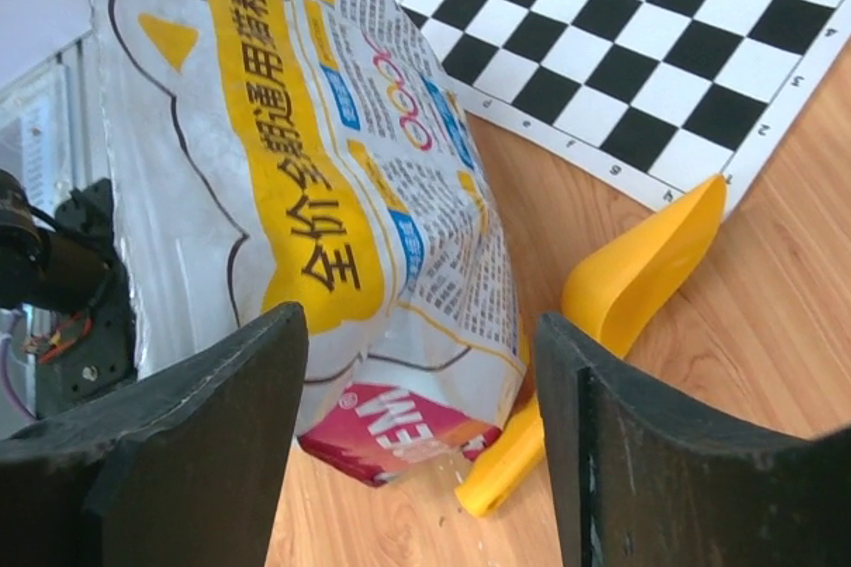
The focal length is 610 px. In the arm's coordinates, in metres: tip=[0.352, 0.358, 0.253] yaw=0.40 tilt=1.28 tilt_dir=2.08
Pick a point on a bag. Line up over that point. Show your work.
Bag: pixel (304, 196)
Where the gripper would land: (567, 416)
Error right in the image ≈ -0.039 m
Error up in the image ≈ 0.042 m
Image right, in the arm's axes = (cos(yaw), sin(yaw)) = (cos(0.40), sin(0.40)) = (0.921, 0.389)
Image up, in the arm's axes = (-sin(yaw), cos(yaw)) = (-0.389, 0.921)
Move = error right × image right + error up × image up = -0.039 × (0.921, 0.389) + 0.042 × (-0.389, 0.921) = (-0.052, 0.024) m
Target = tip + move = (0.352, 0.358) + (-0.052, 0.024) = (0.300, 0.382) m
Distance to move = √((-0.052)² + 0.024²) = 0.057 m
Already lined up (within 0.02 m)? 0.057 ≥ 0.02, so no
